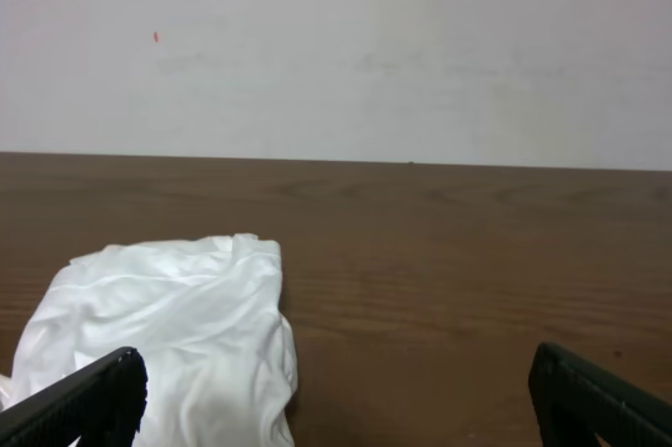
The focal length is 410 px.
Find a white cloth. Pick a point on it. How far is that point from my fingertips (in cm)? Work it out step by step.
Where the fingertips would meet: at (326, 366), depth ≈ 9.5 cm
White cloth: at (175, 299), depth ≈ 28.2 cm
Ahead = object depth − fingertip depth = 28.2 − 9.5 = 18.7 cm
Right of the fingertips ≈ -10.7 cm
Down from the fingertips ≈ 1.9 cm
Distance = √(ahead² + right² + down²) = √(18.7² + (-10.7)² + 1.9²) = 21.6 cm
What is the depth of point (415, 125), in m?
0.597
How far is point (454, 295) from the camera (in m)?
0.369
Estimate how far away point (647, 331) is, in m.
0.340
